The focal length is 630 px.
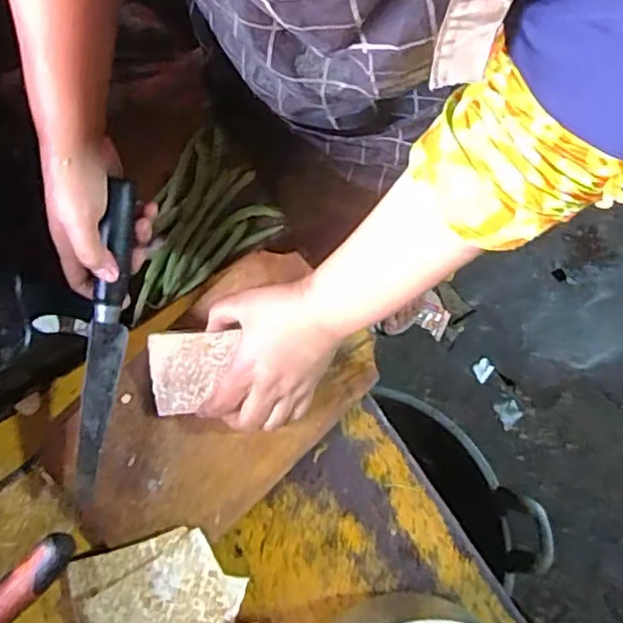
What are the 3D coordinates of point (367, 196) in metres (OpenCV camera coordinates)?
(0.065, -0.137, 0.726)

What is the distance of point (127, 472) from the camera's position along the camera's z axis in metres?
0.532

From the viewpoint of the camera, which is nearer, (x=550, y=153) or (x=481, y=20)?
(x=481, y=20)

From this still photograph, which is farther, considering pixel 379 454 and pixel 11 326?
pixel 379 454

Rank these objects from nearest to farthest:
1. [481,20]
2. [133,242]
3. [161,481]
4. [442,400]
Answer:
[481,20] → [133,242] → [161,481] → [442,400]

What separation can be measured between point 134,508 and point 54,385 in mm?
125

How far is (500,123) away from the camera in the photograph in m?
0.341

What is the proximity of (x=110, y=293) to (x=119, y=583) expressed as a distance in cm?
22.6

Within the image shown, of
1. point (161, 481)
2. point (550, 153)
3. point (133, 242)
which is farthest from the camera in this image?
point (161, 481)

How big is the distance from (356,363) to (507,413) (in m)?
0.755

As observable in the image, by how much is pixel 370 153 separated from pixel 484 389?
74.6 cm

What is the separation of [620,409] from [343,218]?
2.609 ft

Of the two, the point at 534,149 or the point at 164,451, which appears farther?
the point at 164,451

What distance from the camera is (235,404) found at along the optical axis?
48.7 cm

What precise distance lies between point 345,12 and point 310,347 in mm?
256

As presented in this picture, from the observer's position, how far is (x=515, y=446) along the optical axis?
1193 millimetres

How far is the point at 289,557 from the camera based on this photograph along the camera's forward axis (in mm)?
553

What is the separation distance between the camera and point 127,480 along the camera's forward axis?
53.1 cm

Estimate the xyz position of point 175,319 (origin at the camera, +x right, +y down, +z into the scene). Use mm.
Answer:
(-117, 4, 546)

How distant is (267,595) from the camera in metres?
0.551

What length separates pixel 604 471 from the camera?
1207 mm

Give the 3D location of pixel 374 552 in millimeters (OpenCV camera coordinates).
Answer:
(51, 195, 557)

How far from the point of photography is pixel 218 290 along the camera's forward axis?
0.543 meters
